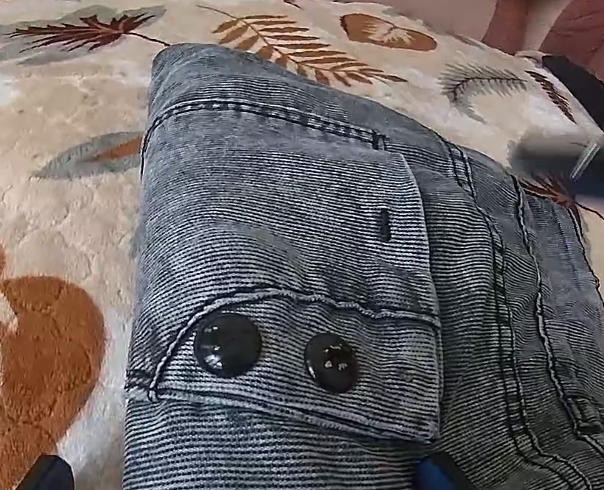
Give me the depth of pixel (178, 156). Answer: 13.7 cm
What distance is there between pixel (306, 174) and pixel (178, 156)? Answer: 4.0 cm
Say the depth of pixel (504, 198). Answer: 19.5 cm
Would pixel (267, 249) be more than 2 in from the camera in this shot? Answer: yes
